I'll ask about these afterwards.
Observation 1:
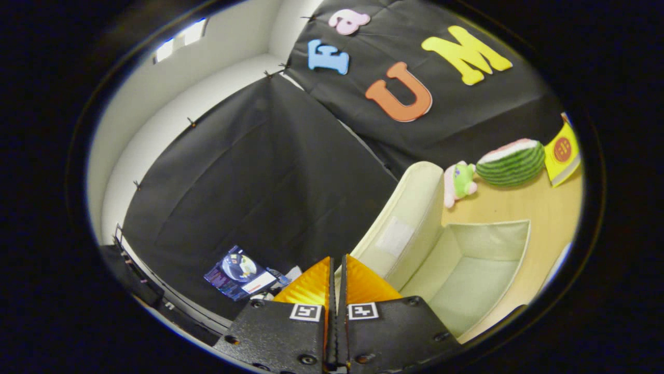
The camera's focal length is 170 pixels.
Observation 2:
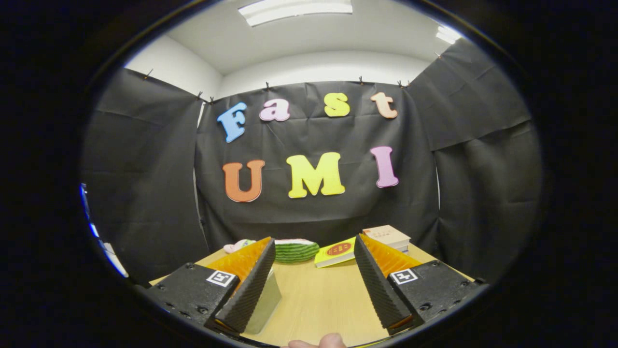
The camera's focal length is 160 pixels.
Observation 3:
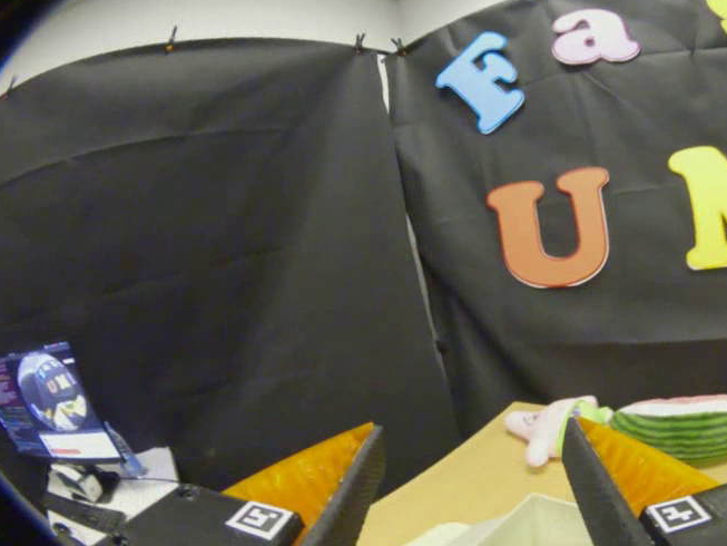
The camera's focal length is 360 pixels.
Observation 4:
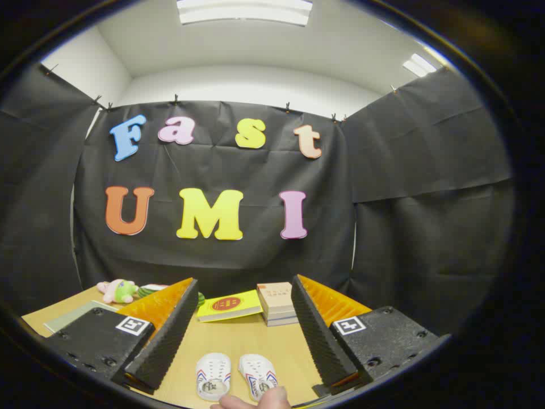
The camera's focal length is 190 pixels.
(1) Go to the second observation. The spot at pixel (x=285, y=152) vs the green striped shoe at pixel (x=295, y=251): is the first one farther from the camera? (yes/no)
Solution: yes
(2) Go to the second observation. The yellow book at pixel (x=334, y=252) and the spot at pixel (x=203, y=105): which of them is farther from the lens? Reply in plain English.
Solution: The spot at pixel (x=203, y=105) is deeper.
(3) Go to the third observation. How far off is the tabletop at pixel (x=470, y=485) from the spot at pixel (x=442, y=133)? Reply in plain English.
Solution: Around 1161 millimetres, point to point.
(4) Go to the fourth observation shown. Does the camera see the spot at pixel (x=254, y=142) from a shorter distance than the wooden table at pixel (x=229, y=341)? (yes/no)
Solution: no
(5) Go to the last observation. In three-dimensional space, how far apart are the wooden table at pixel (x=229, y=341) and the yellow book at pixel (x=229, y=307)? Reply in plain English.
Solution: It comes to 185 millimetres.
